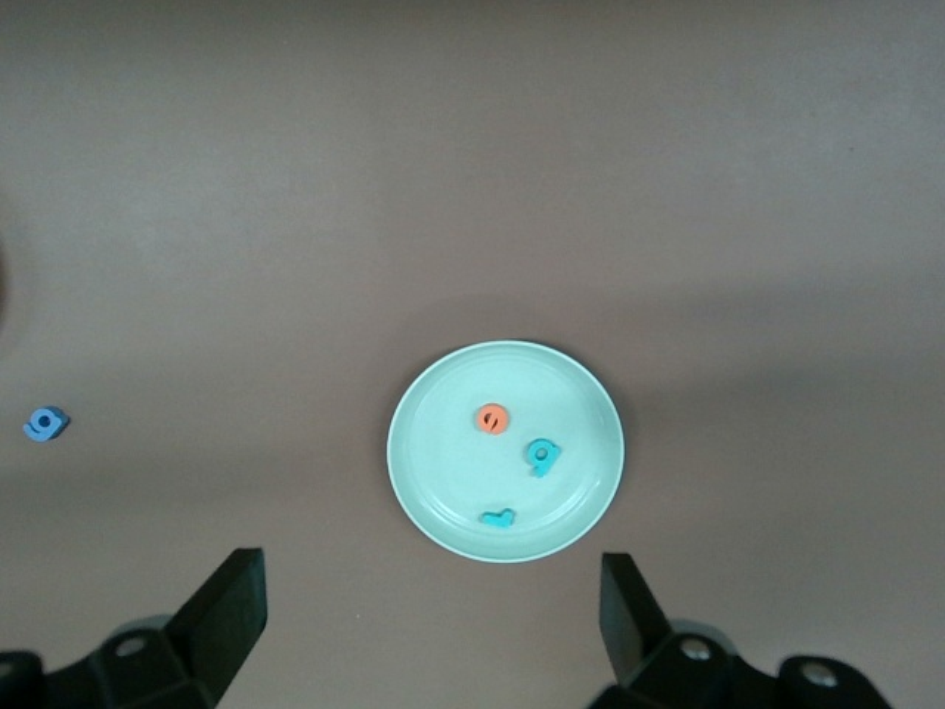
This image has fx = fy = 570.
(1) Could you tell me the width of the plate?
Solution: Close to 19.8 centimeters.
